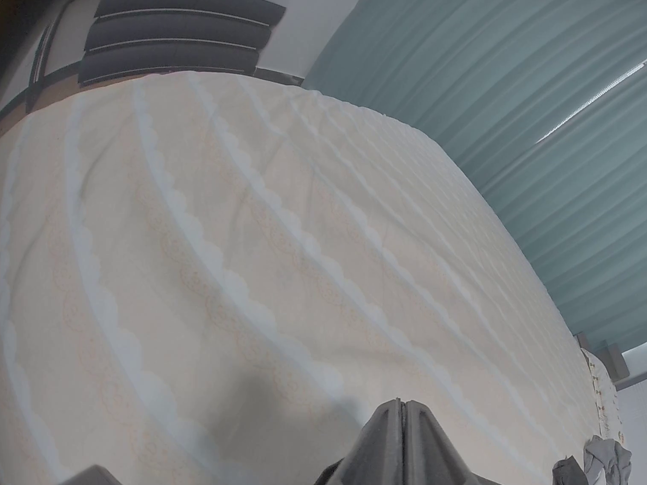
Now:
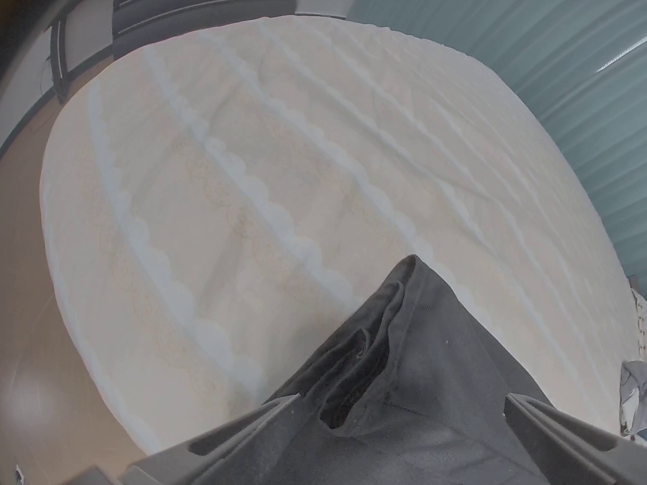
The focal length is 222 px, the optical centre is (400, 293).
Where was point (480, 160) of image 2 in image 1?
[403, 281]
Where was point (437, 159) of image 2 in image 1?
[326, 308]
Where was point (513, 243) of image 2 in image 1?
[445, 412]
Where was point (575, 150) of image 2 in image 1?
[517, 219]
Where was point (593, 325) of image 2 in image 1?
[550, 440]
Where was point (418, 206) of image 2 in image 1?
[270, 432]
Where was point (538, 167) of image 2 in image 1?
[482, 258]
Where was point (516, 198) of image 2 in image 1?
[454, 325]
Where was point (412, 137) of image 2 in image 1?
[287, 273]
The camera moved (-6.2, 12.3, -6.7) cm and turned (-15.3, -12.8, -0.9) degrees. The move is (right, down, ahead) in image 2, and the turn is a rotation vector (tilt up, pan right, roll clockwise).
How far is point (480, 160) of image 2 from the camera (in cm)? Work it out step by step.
Same point in image 1: (403, 281)
Lens distortion: too large to triangulate
Depth ≈ 28.8 cm
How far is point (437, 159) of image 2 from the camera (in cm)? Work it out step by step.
Same point in image 1: (326, 308)
Lens distortion: too large to triangulate
Depth ≈ 23.4 cm
